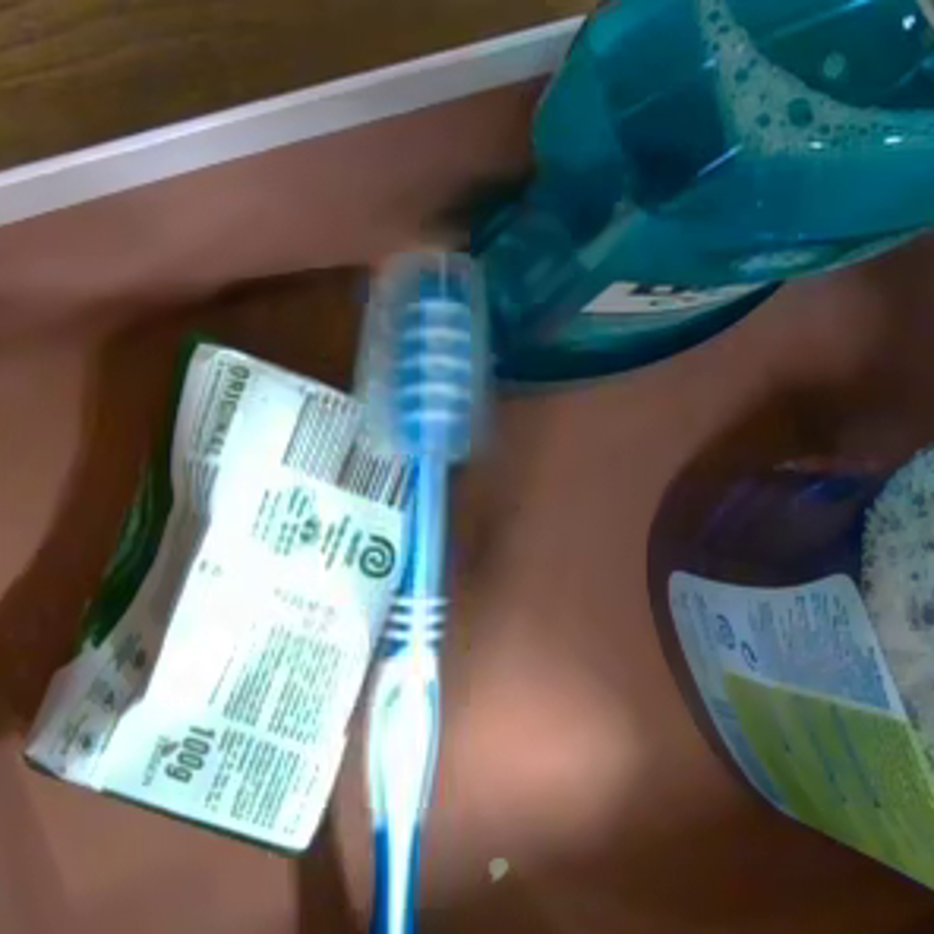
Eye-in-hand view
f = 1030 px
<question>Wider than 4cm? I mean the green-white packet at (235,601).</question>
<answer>Yes.</answer>
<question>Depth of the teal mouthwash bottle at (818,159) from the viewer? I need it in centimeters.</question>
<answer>About 10.1cm.</answer>
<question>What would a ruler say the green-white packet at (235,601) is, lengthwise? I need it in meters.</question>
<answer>About 0.085m.</answer>
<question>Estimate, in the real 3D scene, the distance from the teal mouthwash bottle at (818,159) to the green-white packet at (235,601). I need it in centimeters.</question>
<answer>About 12.5cm.</answer>
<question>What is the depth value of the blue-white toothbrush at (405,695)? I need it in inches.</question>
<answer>About 7.8in.</answer>
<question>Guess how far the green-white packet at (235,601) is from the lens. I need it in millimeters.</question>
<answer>About 188mm.</answer>
